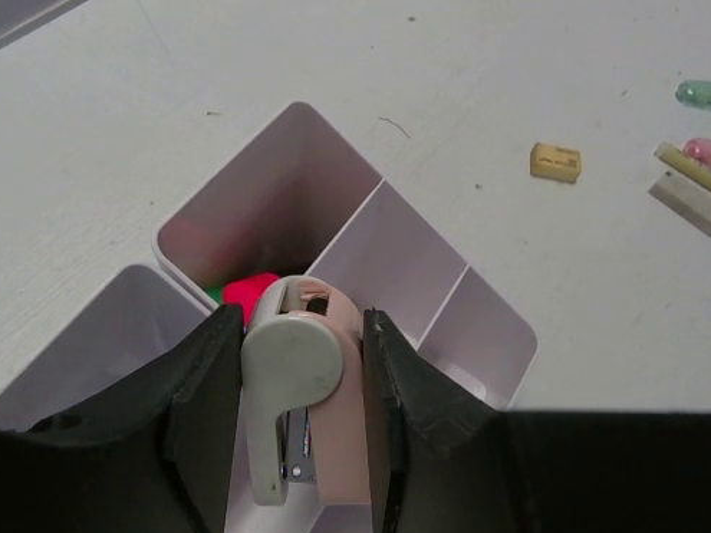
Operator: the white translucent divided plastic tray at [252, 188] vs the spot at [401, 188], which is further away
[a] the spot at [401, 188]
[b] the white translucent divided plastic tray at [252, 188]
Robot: a
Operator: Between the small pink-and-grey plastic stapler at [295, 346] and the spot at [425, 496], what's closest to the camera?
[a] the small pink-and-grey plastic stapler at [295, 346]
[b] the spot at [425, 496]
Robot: b
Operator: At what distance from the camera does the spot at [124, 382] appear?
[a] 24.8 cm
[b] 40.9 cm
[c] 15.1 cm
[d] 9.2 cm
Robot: d
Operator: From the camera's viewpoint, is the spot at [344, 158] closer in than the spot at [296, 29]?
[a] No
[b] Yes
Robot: b
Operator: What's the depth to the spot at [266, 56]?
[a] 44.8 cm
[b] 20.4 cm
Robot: a
